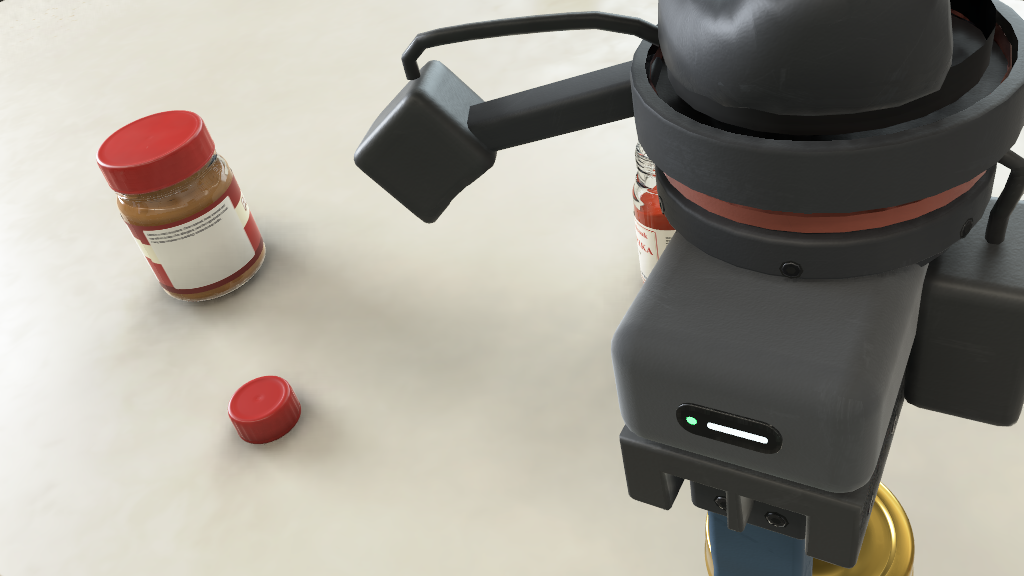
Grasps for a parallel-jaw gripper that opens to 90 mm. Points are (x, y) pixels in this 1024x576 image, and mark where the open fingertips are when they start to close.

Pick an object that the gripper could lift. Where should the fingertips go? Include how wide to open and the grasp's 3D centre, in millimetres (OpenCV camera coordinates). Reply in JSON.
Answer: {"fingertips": [[220, 440], [313, 390]], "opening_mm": 60, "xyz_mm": [-144, 75, 531]}

